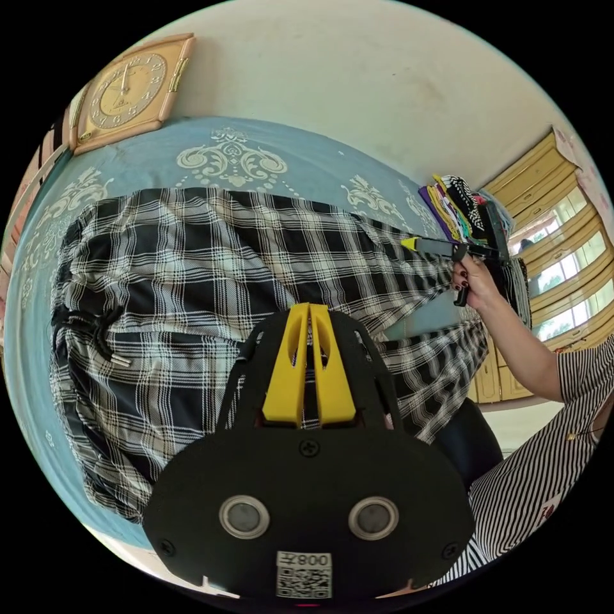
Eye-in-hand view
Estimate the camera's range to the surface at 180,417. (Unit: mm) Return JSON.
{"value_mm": 152}
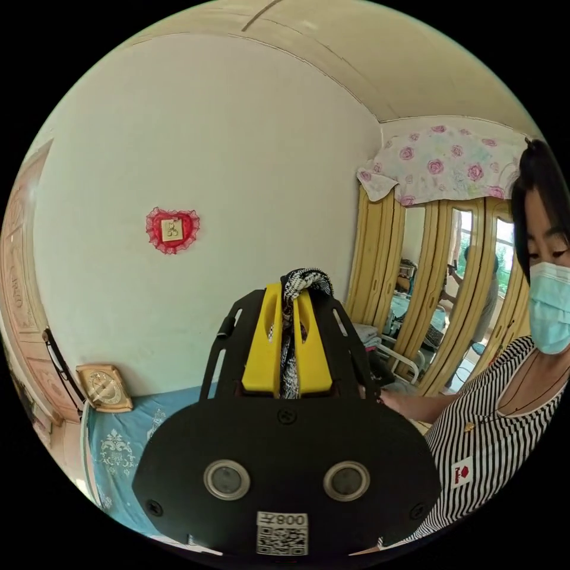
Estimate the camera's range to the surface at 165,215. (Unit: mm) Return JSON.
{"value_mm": 771}
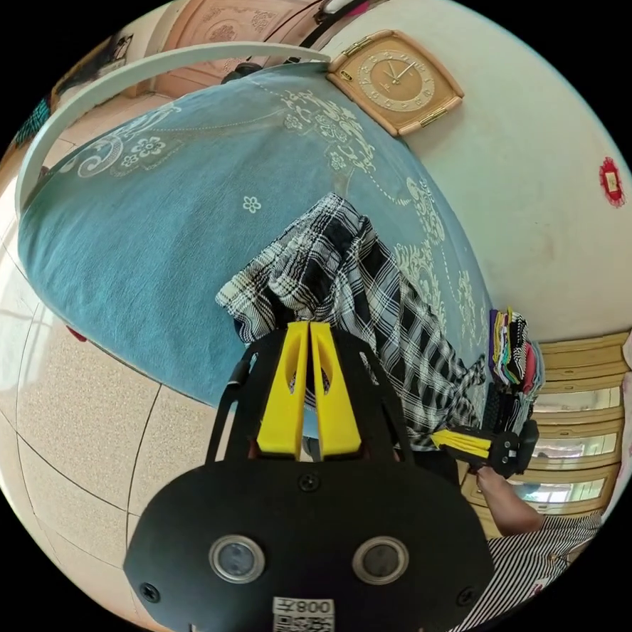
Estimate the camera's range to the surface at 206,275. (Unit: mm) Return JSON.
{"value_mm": 192}
